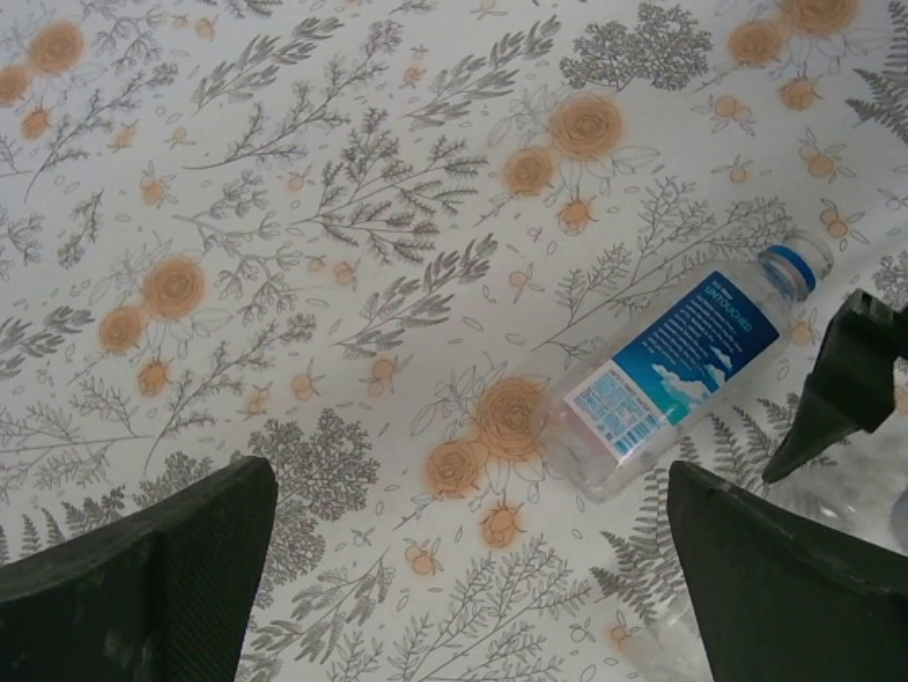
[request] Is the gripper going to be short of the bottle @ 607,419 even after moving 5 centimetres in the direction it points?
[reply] Yes.
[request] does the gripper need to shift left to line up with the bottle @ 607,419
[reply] No.
